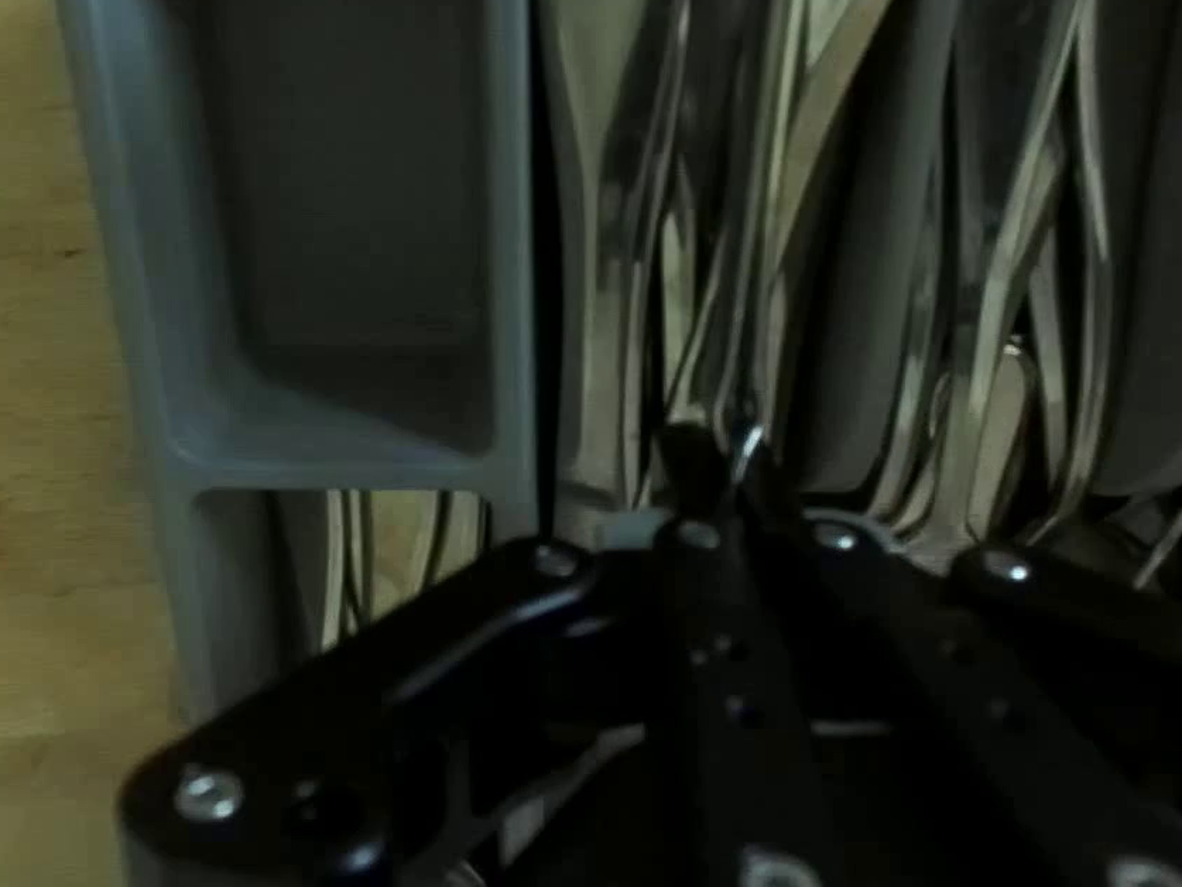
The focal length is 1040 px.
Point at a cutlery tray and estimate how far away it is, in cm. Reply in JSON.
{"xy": [513, 225], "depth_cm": 17.4}
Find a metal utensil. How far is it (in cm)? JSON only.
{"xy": [747, 236], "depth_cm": 17.8}
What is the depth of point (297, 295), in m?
0.220
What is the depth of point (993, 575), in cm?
11.8
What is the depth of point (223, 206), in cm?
20.8
